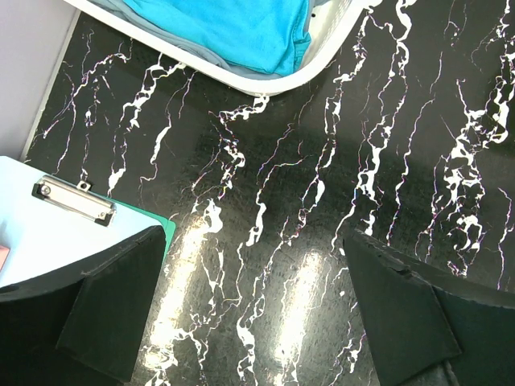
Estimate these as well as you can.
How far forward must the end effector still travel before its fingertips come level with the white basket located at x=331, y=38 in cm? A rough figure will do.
22
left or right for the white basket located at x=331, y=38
right
